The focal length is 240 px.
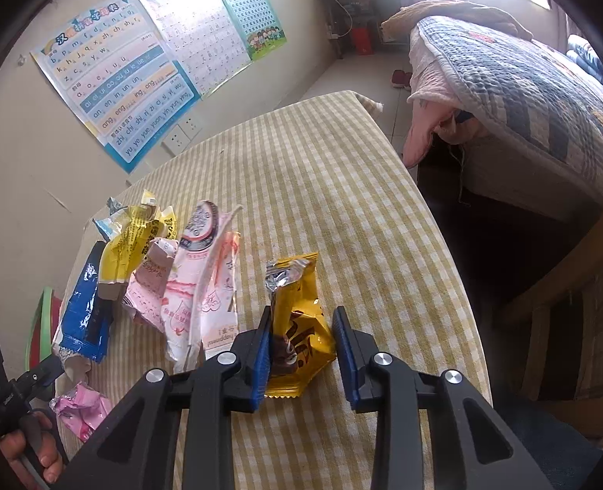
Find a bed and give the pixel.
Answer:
(516, 91)

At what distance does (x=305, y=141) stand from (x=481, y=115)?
16.8cm

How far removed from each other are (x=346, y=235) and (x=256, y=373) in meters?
0.10

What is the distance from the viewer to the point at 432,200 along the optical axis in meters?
0.27

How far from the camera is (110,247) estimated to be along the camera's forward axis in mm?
160

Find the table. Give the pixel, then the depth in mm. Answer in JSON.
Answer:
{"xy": [322, 181], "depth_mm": 181}

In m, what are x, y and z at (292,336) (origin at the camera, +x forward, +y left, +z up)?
(0.102, 0.004, -0.041)

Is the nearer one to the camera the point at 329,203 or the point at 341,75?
the point at 329,203

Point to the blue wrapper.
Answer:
(85, 309)

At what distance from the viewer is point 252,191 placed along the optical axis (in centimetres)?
20.3

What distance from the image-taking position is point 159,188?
0.28 m

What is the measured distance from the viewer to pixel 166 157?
0.66 m

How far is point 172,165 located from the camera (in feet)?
0.98

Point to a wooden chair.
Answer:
[539, 343]

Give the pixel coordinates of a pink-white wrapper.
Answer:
(202,289)

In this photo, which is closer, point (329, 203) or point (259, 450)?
point (259, 450)

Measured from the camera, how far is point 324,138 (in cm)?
21.2

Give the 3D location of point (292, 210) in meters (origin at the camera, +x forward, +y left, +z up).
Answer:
(0.176, 0.007, 0.026)

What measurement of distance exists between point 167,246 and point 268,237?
0.249 feet

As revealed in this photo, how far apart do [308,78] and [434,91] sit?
4.953ft

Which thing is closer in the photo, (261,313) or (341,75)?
(261,313)

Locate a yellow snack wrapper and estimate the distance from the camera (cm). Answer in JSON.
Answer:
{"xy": [299, 324], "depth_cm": 10.2}

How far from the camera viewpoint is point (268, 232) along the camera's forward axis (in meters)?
0.17
